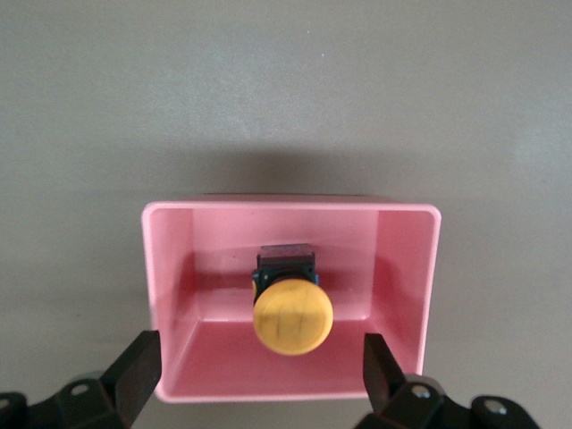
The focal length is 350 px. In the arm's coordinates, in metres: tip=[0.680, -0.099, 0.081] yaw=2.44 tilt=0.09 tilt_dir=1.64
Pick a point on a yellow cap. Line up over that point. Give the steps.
Yellow cap: at (292, 310)
Spot straight below the gripper: (265, 339)
Error right in the picture ≈ 0.013 m
Error up in the picture ≈ 0.014 m
Picture right, in the arm's axes = (cos(yaw), sin(yaw)) = (cos(2.44), sin(2.44)) = (-0.764, 0.645)
Picture up, in the arm's axes = (-sin(yaw), cos(yaw)) = (-0.645, -0.764)
Move = error right × picture right + error up × picture up = 0.013 × (-0.764, 0.645) + 0.014 × (-0.645, -0.764) = (-0.019, -0.002) m
New position = tip + move = (0.680, -0.099) + (-0.019, -0.002) = (0.661, -0.101) m
Length of the move = √((-0.019)² + (-0.002)²) = 0.019 m
Lined up already (within 0.02 m)? 0.019 < 0.02, so yes
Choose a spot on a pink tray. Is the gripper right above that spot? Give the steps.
Pink tray: at (376, 248)
Spot straight below the gripper: (265, 339)
Error right in the picture ≈ 0.079 m
Error up in the picture ≈ 0.021 m
Picture right, in the arm's axes = (cos(yaw), sin(yaw)) = (cos(2.44), sin(2.44)) = (-0.764, 0.645)
Picture up, in the arm's axes = (-sin(yaw), cos(yaw)) = (-0.645, -0.764)
Move = error right × picture right + error up × picture up = 0.079 × (-0.764, 0.645) + 0.021 × (-0.645, -0.764) = (-0.074, 0.035) m
New position = tip + move = (0.680, -0.099) + (-0.074, 0.035) = (0.606, -0.064) m
Length of the move = √((-0.074)² + 0.035²) = 0.082 m
Lined up (within 0.02 m)? 0.082 ≥ 0.02, so no
